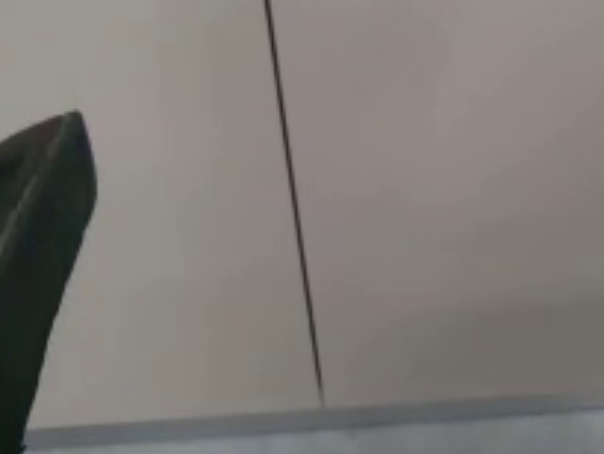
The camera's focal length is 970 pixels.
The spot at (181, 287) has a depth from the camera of 616 millimetres.
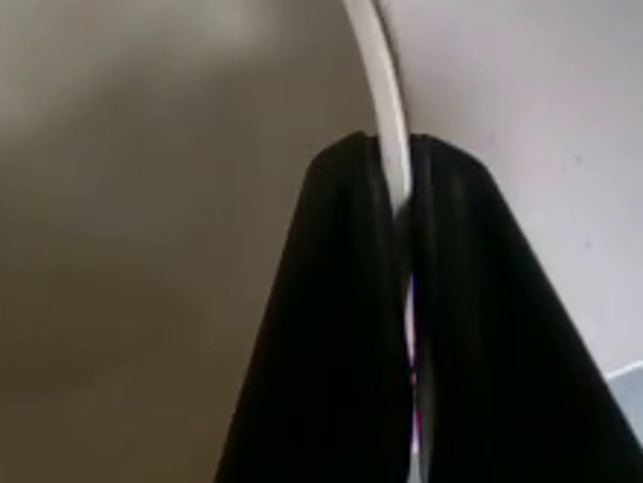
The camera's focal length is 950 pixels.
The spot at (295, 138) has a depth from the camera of 166 millimetres.
